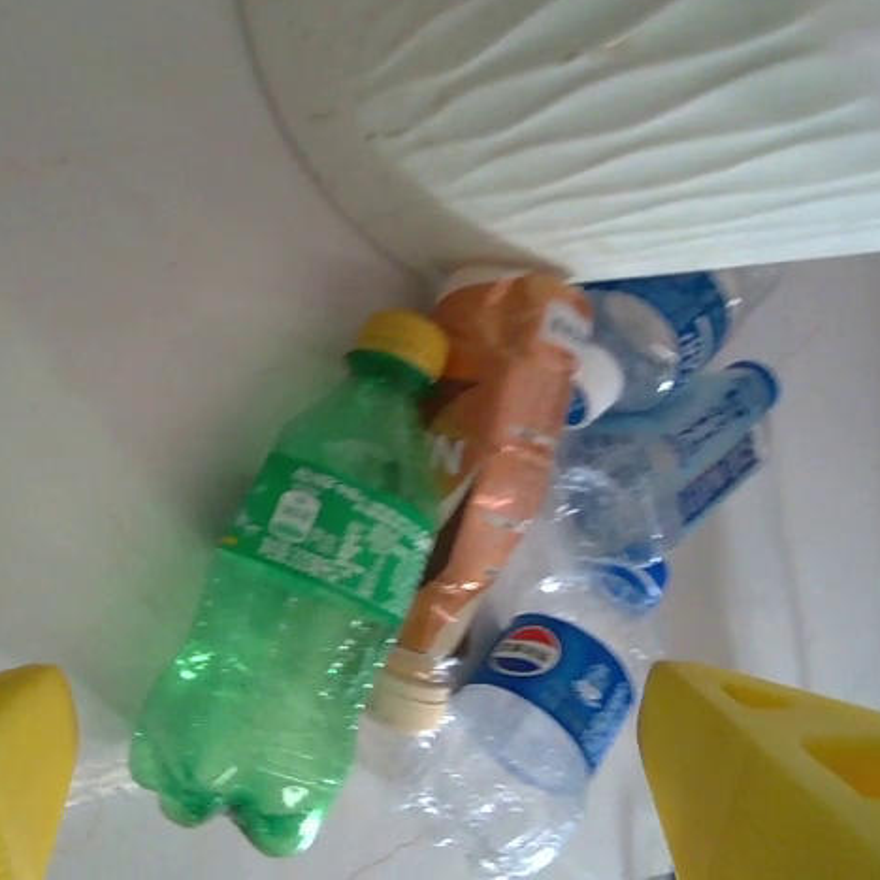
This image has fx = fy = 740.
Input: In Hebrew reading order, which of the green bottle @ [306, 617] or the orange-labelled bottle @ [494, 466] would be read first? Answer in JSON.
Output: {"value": "the orange-labelled bottle"}
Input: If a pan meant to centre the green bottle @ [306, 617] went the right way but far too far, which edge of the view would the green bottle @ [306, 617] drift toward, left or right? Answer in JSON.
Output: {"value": "right"}
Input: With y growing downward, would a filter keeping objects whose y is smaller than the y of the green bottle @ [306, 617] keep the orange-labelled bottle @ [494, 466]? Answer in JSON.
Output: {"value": "yes"}
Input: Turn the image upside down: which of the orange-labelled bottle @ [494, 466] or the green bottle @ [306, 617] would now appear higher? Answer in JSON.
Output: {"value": "the green bottle"}
